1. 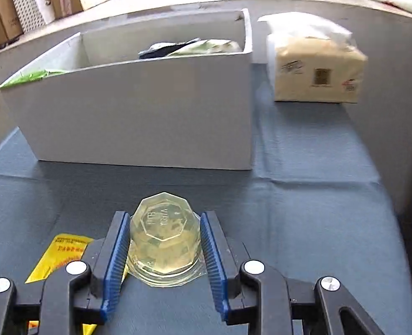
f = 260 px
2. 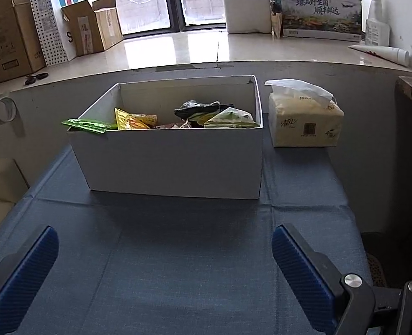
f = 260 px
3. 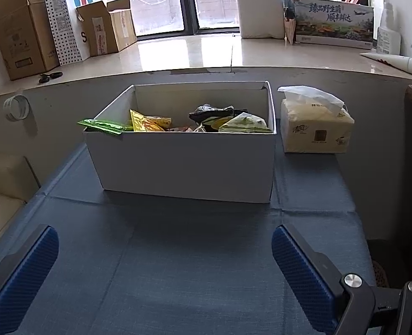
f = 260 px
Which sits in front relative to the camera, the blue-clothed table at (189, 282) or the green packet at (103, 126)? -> The blue-clothed table is in front.
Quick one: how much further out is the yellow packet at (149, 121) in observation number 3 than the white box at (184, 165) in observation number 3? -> It's 8 centimeters farther away.
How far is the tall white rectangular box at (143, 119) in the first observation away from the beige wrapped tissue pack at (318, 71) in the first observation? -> Roughly 24 centimeters in a straight line.
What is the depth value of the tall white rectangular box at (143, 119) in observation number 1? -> The tall white rectangular box at (143, 119) in observation number 1 sits about 23 centimeters away.
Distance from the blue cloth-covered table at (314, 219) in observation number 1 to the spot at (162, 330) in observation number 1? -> ~15 centimeters
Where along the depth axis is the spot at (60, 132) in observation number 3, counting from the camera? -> 71 centimeters or so.
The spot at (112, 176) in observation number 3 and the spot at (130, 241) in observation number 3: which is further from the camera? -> Looks like the spot at (112, 176) in observation number 3.
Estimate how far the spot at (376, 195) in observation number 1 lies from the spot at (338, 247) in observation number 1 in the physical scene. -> Straight line: 8 centimeters.
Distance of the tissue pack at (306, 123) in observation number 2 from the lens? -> Maybe 44 centimeters.
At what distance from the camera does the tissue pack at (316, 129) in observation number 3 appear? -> Somewhere near 44 centimeters.
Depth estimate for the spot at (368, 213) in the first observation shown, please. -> Depth: 20 centimeters.
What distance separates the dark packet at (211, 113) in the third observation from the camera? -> Approximately 44 centimeters.
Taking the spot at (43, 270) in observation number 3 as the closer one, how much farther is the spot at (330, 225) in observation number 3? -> It's 25 centimeters deeper.
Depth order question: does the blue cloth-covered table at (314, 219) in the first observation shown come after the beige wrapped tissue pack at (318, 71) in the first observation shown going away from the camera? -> no
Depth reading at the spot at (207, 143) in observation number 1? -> It's 24 centimeters away.
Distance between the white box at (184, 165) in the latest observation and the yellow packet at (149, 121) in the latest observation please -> Roughly 13 centimeters in a straight line.
